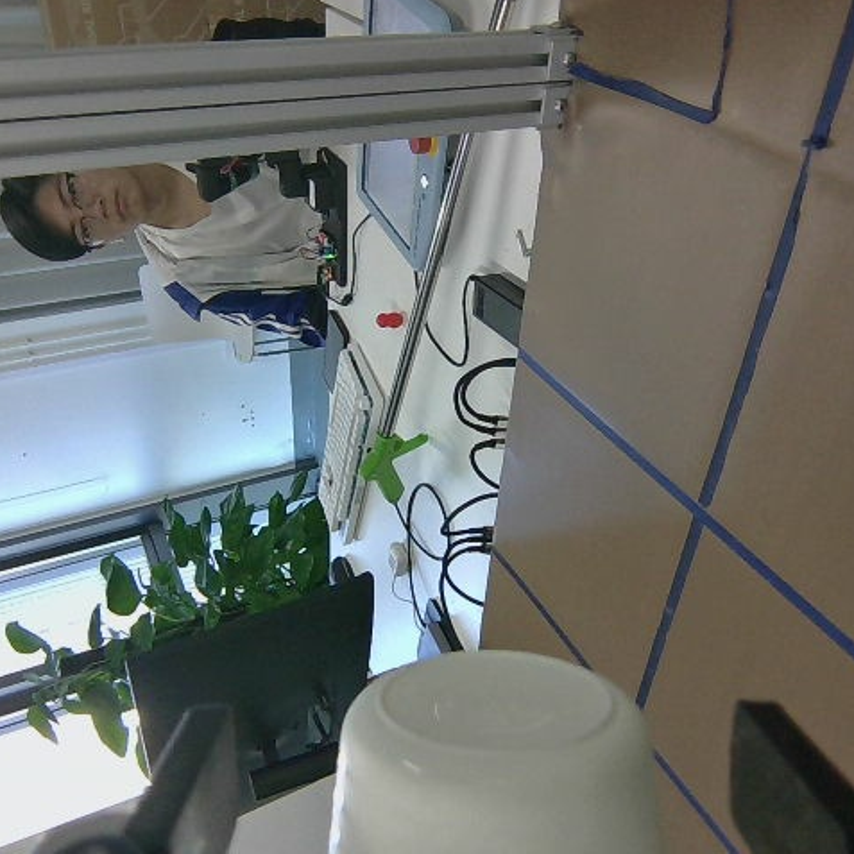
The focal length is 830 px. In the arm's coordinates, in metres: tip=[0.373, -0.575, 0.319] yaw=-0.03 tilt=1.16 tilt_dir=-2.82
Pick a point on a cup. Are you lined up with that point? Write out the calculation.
Cup: pixel (491, 756)
Spot straight below the gripper: (476, 724)
Error right in the picture ≈ 0.021 m
Error up in the picture ≈ 0.016 m (as if seen from straight overhead; perspective puts the point's pixel below the landing spot)
Picture right, in the arm's axes = (cos(yaw), sin(yaw)) = (cos(-0.03), sin(-0.03)) = (1.000, -0.030)
Picture up, in the arm's axes = (-sin(yaw), cos(yaw)) = (0.030, 1.000)
Move = error right · picture right + error up · picture up = 0.021 · (1.000, -0.030) + 0.016 · (0.030, 1.000) = (0.021, 0.015) m
New position = tip + move = (0.373, -0.575) + (0.021, 0.015) = (0.394, -0.560) m
Length of the move = √(0.021² + 0.015²) = 0.026 m
Lined up (within 0.02 m)? 0.026 ≥ 0.02, so no
